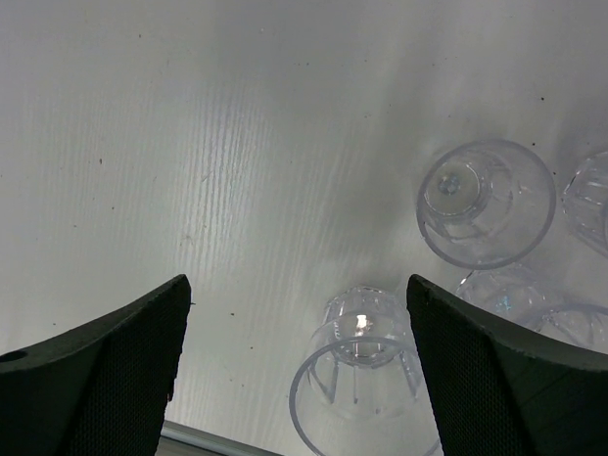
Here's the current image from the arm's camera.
[request] Say which is more distant from the camera: point 334,368 or point 342,135.
[1] point 334,368
[2] point 342,135
[reply] 1
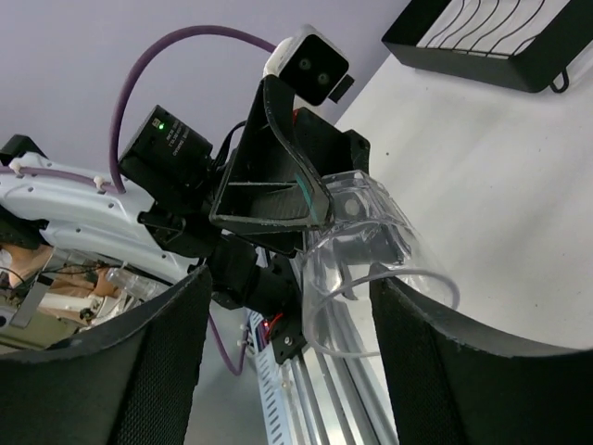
[request] Say which is more distant from the camera: point 496,226 or point 244,229.
[1] point 496,226
[2] point 244,229
[reply] 1
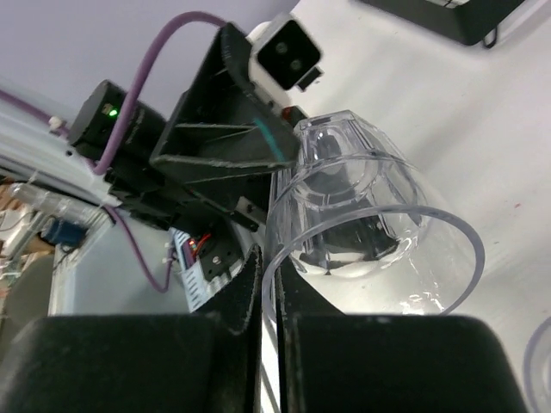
[request] Say which is more distant from the camera: point 214,130 or point 508,99.
[1] point 508,99
[2] point 214,130
[reply] 1
